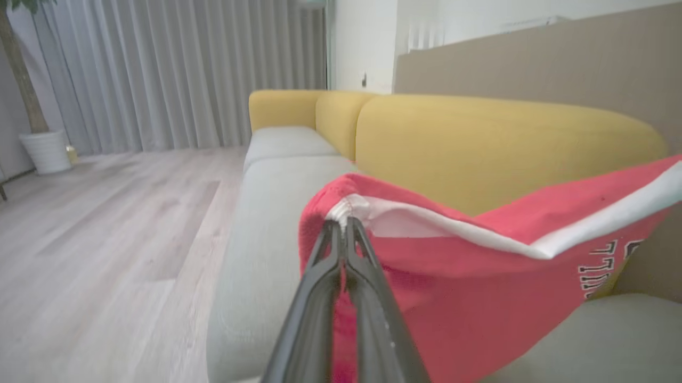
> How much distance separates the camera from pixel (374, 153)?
1.198 meters
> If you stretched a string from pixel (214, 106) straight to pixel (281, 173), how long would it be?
2.638 meters
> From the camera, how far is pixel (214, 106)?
3.169 meters
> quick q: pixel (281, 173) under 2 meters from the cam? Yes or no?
Yes
